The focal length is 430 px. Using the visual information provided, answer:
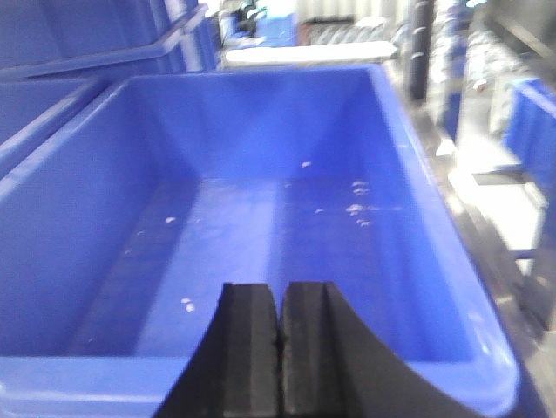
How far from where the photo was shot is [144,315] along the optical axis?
45.4 cm

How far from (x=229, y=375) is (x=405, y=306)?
30.0 centimetres

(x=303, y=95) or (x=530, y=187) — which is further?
(x=530, y=187)

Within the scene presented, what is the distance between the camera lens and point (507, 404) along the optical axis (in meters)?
0.193

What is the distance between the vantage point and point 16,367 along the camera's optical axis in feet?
0.712

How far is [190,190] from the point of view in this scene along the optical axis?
0.647m

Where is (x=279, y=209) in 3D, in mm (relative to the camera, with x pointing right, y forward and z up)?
(2, 594, -1)

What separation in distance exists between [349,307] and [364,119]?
0.518 meters

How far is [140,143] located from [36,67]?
0.184m

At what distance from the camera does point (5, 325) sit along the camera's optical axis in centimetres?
34.7

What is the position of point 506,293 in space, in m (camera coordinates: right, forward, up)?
(0.228, 0.436, -0.084)

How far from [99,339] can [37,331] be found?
2.56 inches

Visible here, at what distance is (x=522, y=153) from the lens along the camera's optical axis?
0.963 m

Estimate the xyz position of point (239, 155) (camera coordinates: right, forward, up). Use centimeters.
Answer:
(-5.9, 64.8, 8.1)

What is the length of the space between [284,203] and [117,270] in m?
0.233

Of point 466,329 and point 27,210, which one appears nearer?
point 466,329

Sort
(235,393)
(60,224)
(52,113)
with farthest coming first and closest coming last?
(52,113) > (60,224) > (235,393)

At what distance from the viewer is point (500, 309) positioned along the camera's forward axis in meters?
0.418

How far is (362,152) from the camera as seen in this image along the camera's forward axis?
62.4cm

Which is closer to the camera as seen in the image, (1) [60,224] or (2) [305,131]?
(1) [60,224]

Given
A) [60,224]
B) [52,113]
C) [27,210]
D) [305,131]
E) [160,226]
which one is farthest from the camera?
[305,131]

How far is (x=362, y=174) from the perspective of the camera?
0.630 metres

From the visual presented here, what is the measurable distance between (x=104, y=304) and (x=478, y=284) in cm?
38.2
